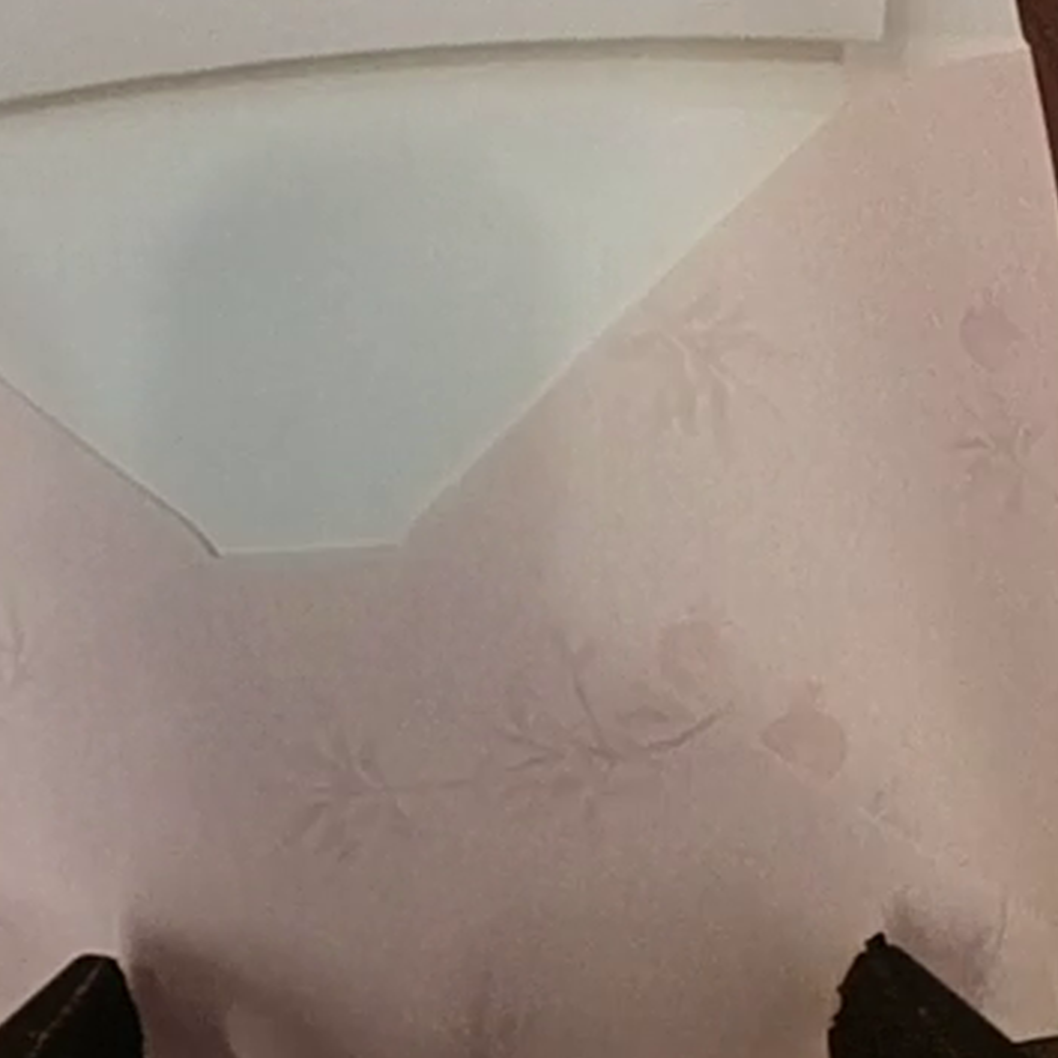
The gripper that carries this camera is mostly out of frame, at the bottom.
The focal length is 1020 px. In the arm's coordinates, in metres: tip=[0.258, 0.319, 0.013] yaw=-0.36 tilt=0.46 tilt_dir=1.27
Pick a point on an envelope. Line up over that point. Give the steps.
Envelope: pixel (413, 551)
Going straight down, the gripper lands at: (488, 1011)
Offset right in the picture: about -0.007 m
Offset up in the picture: about 0.049 m
Picture right, in the arm's axes = (cos(yaw), sin(yaw)) = (cos(-0.36), sin(-0.36)) = (0.936, -0.352)
Picture up, in the arm's axes = (-sin(yaw), cos(yaw)) = (0.352, 0.936)
Move = offset right * picture right + offset up * picture up = -0.007 * (0.936, -0.352) + 0.049 * (0.352, 0.936) = (0.011, 0.048) m
Target = tip + move = (0.258, 0.319) + (0.011, 0.048) = (0.269, 0.367) m
Distance to move = sqrt(0.011^2 + 0.048^2) = 0.049 m
Lined up before the move (within 0.02 m)? 0.049 >= 0.02, so no
